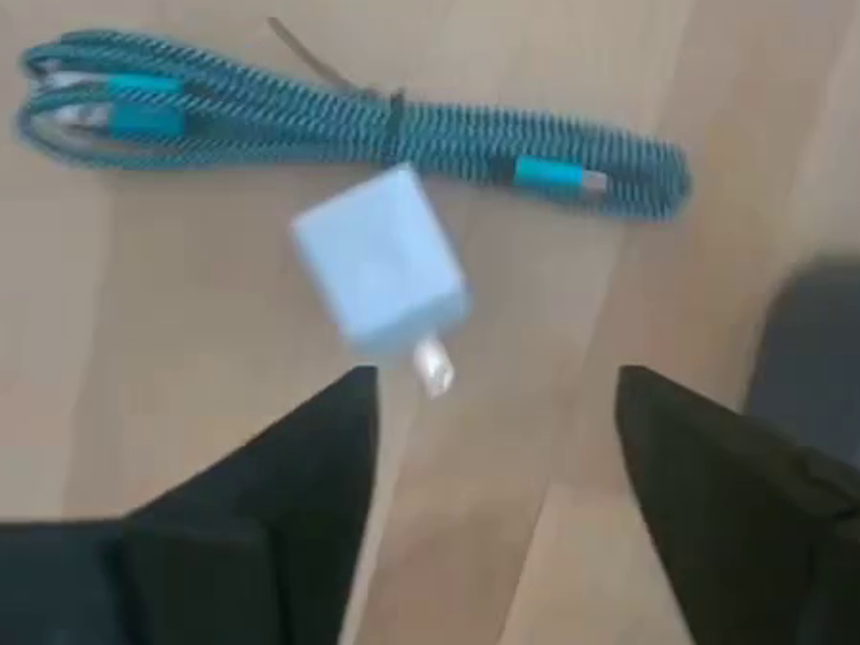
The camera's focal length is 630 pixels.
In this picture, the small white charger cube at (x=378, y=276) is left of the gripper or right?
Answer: left
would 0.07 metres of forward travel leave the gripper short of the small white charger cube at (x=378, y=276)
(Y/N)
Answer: N
